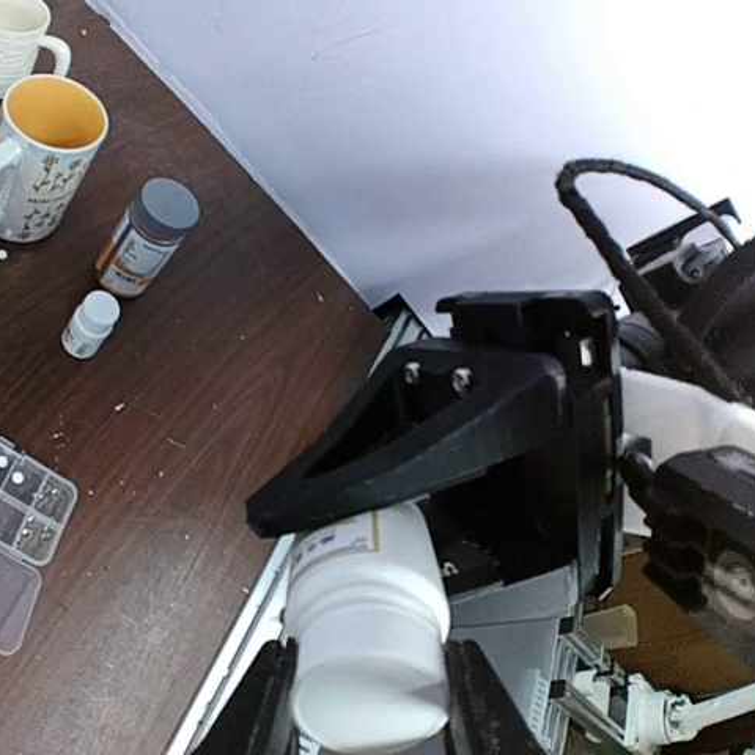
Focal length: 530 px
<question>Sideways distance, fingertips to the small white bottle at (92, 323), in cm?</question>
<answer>20cm left</answer>
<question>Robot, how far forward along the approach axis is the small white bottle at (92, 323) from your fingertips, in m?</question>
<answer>Roughly 0.28m</answer>
